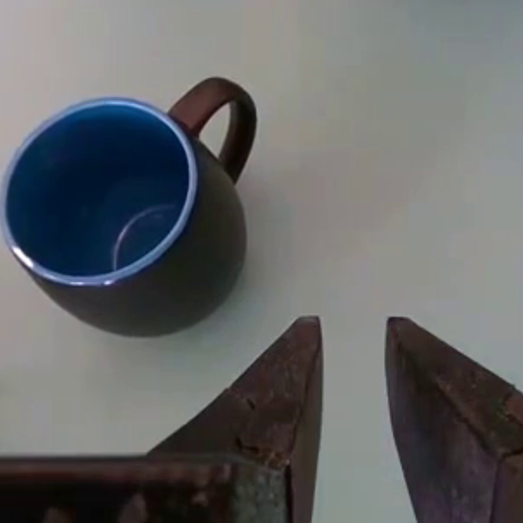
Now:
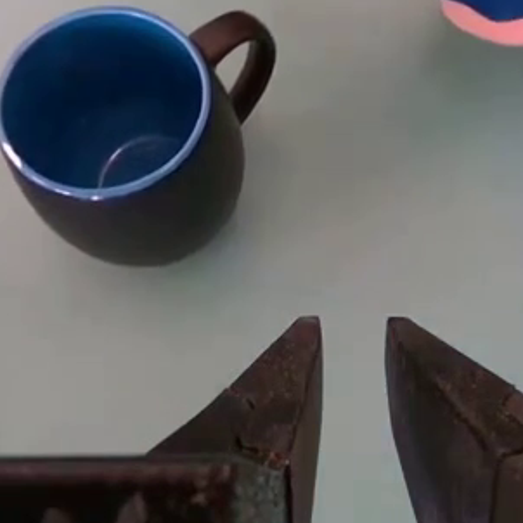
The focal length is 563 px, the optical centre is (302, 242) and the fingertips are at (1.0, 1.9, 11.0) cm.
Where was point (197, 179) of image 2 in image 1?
[197, 249]
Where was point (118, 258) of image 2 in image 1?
[140, 332]
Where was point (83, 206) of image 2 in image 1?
[99, 292]
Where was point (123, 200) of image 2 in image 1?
[134, 277]
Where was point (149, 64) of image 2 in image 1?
[137, 145]
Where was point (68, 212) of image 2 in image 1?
[85, 299]
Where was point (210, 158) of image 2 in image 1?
[206, 224]
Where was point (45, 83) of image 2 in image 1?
[45, 182]
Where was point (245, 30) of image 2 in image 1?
[222, 94]
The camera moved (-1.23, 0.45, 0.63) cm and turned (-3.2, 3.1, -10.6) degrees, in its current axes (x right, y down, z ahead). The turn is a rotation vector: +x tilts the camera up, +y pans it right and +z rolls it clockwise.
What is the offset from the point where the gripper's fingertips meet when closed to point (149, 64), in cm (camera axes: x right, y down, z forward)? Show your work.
Same point in image 1: (137, 145)
Lens distortion: small
With the camera's turn undone = (137, 145) rotated by (3.2, -3.1, 10.6) degrees = (126, 78)
Disparity in x = 126 − 149 = -23 px
Pixels from centre = 126 − 302 = -176 px
Depth = (focal length × move right − pixels from centre × move ahead) / disparity = (563 × (-1.23) − (-176) × 0.63) / (-23) = (-692.49 − (-110.88)) / (-23) = -581.61 / (-23) = 25.3 cm
Right of the camera = (x − centre x) × depth / focal length = (149 − 302) × 25.3 / 563 = -6.9 cm
Down from the camera = (y − centre y) × depth / focal length = (64 − 242) × 25.3 / 563 = -8.0 cm
From the fingertips = (right, down, depth) − fingertips = (-6.9, -8.0, 25.3) − (1.0, 1.9, 11.0) = (-7.9, -9.9, 14.3) cm
Between the fingers? no
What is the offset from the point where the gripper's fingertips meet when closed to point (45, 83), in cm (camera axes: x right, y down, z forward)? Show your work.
Same point in image 1: (45, 182)
Lens distortion: small
With the camera's turn undone = (45, 182) rotated by (3.2, -3.1, 10.6) degrees = (24, 97)
Disparity in x = 24 − 45 = -21 px
Pixels from centre = 24 − 302 = -278 px
Depth = (focal length × move right − pixels from centre × move ahead) / disparity = (563 × (-1.23) − (-278) × 0.63) / (-21) = (-692.49 − (-175.14)) / (-21) = -517.35 / (-21) = 24.6 cm
Right of the camera = (x − centre x) × depth / focal length = (45 − 302) × 24.6 / 563 = -11.2 cm
Down from the camera = (y − centre y) × depth / focal length = (83 − 242) × 24.6 / 563 = -6.9 cm
From the fingertips = (right, down, depth) − fingertips = (-11.2, -6.9, 24.6) − (1.0, 1.9, 11.0) = (-12.2, -8.8, 13.6) cm
Between the fingers? no
